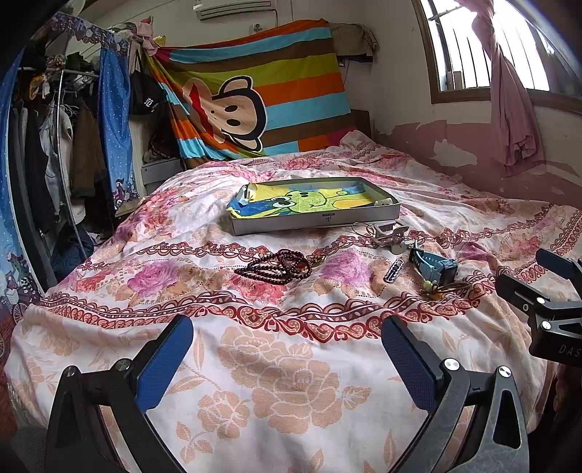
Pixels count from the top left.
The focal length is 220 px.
Question: Tell me which of pixel (217, 390) and pixel (202, 96) is more distant from the lens. Tell me briefly.
Answer: It's pixel (202, 96).

Question: Which has the larger distance to the camera, pixel (228, 134) or pixel (241, 340)? Tell me briefly.
Answer: Pixel (228, 134).

Question: Give the range difference of pixel (190, 158) relative to pixel (370, 199). I need it in mm. Tell me briefly.
Answer: 688 mm behind.

Question: What's the camera depth reading for pixel (207, 191) in mm? Tell me briefly.
Answer: 598 mm.

Question: Give an estimate of the distance between pixel (228, 134) and pixel (207, 191). I need it in mm. Tell me briefly.
Answer: Close to 1167 mm.

Question: Pixel (202, 96) from pixel (241, 340), distance in mm? Tell me briefly.
Answer: Straight line: 1845 mm.

Question: Pixel (370, 199) to pixel (217, 390), how far in mm? Tell me briefly.
Answer: My estimate is 539 mm.

